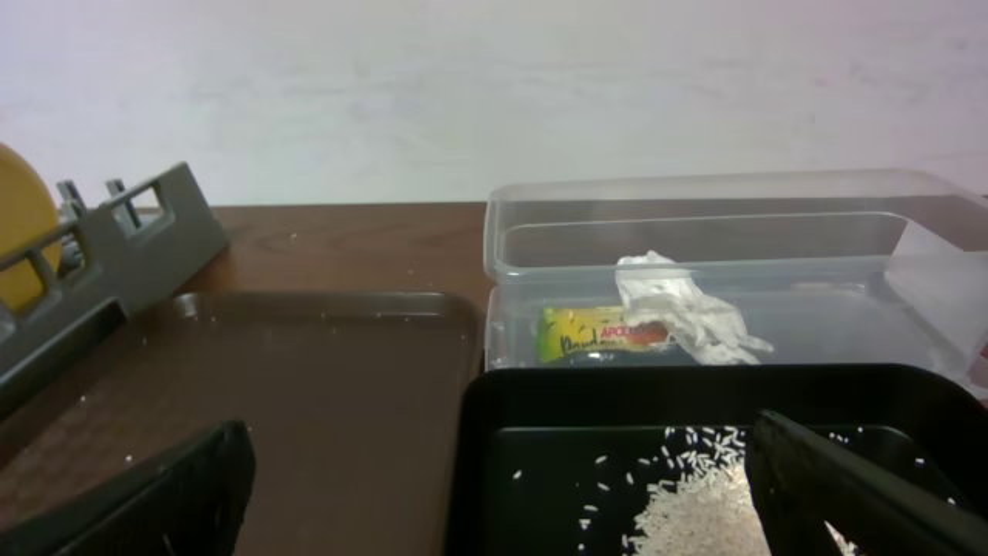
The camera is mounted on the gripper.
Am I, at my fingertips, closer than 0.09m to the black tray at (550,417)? nope
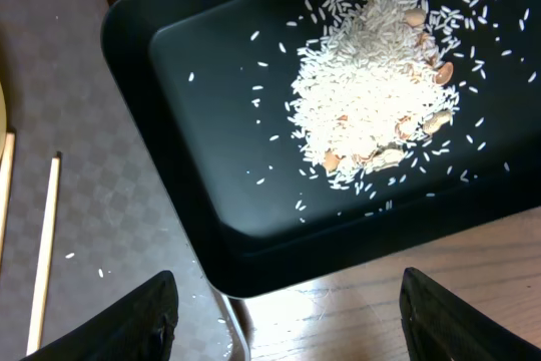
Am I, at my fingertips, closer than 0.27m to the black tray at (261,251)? yep
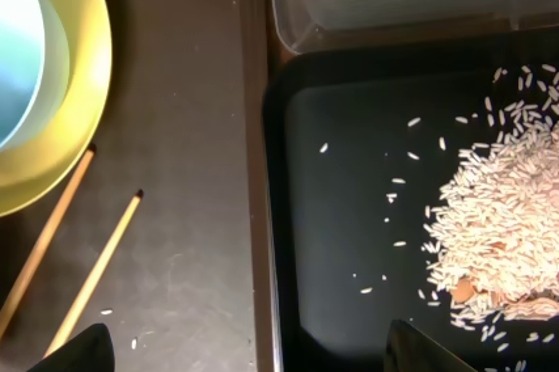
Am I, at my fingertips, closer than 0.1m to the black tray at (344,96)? nope
